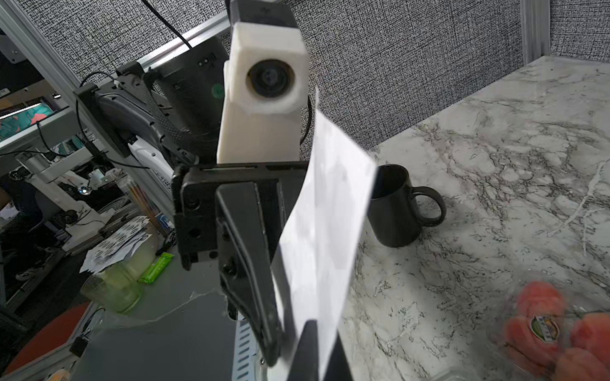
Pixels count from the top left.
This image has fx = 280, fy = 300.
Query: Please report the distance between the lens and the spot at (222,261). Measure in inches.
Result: 6.1
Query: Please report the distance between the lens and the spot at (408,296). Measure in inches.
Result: 15.3
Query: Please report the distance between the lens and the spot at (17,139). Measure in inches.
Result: 27.5
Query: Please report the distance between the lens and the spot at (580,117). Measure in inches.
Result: 18.5
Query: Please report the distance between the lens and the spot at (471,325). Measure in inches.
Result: 12.8
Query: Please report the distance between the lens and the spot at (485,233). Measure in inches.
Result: 15.8
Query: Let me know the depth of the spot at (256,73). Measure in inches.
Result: 4.7
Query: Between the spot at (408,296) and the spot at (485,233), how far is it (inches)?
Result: 5.8
